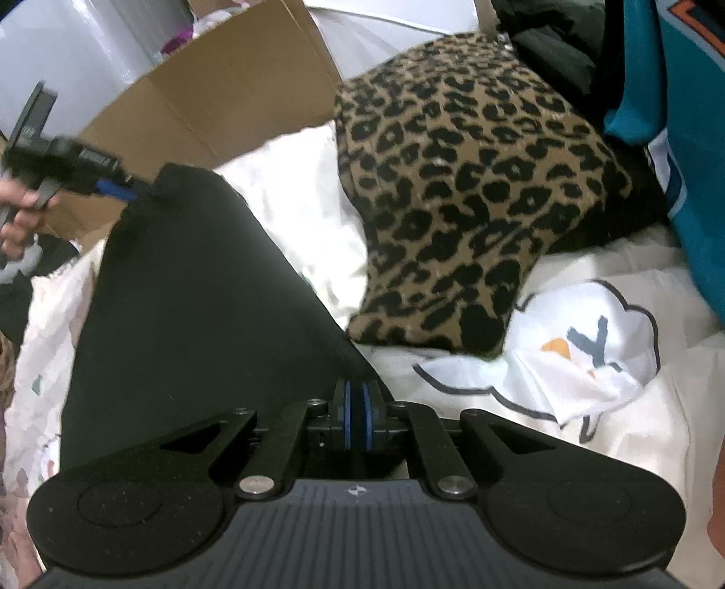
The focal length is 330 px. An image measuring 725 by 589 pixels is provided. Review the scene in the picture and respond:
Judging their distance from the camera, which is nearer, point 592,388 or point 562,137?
point 592,388

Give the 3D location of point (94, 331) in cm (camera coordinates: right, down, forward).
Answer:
(-29.9, 2.5, 30.0)

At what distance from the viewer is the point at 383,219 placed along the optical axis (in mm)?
216

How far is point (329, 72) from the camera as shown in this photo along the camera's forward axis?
0.337m

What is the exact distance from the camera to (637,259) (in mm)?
159

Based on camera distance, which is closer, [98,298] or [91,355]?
[91,355]

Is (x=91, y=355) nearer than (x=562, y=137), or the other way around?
(x=562, y=137)

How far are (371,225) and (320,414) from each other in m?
0.163

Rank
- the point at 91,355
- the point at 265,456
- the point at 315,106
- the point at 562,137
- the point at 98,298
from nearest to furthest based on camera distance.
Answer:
1. the point at 265,456
2. the point at 562,137
3. the point at 91,355
4. the point at 98,298
5. the point at 315,106

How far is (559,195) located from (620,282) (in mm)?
65

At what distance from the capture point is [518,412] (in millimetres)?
144

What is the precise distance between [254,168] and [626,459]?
1.492 feet

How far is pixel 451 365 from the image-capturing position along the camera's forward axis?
0.536ft

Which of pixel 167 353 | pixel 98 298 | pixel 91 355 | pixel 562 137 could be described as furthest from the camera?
pixel 98 298

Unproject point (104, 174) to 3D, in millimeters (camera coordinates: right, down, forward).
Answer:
(-231, -123, 226)

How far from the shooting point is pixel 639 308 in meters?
0.146

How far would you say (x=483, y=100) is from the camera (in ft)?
0.636

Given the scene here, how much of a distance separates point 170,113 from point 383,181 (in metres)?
0.437

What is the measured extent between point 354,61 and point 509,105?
0.241 m

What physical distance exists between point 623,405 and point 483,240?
120mm

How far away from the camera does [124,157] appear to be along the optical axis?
0.486 meters

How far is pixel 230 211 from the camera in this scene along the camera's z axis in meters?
0.305

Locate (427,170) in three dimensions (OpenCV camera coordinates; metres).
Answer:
(0.044, -0.086, 0.192)
